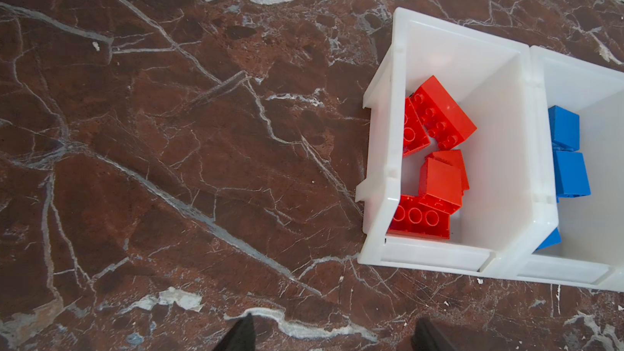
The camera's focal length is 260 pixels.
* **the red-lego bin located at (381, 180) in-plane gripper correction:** Right 3.2 centimetres and up 1.4 centimetres
